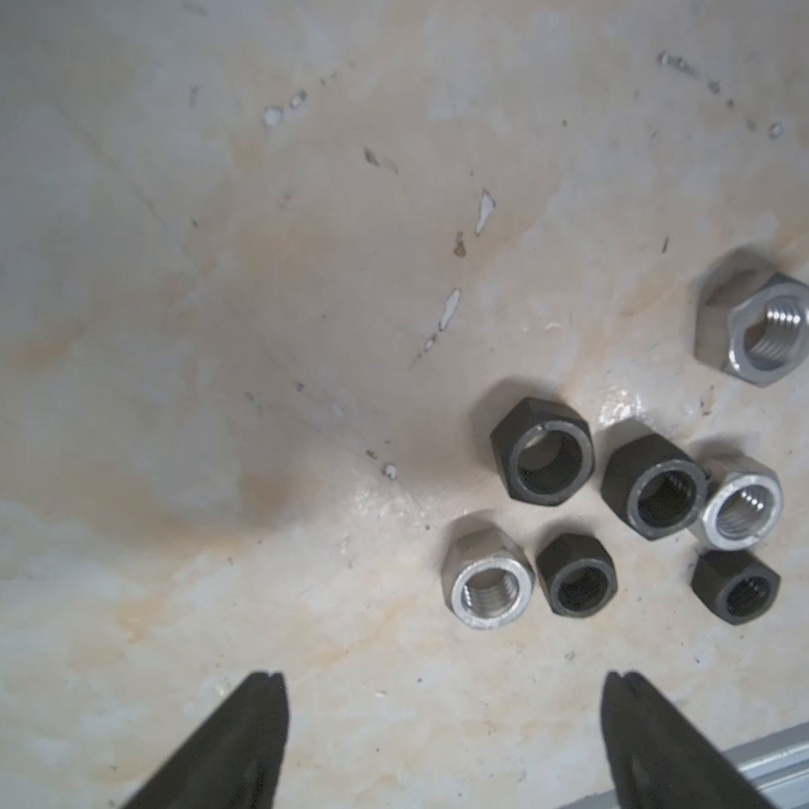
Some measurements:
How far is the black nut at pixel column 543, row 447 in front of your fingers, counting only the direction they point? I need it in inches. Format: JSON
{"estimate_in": 1.7}
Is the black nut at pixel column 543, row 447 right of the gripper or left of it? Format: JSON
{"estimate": "right"}
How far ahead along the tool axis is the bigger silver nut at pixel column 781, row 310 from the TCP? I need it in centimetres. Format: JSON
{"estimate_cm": 5.0}
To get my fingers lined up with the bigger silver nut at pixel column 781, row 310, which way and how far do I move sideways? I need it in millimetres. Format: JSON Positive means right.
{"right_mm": 87}
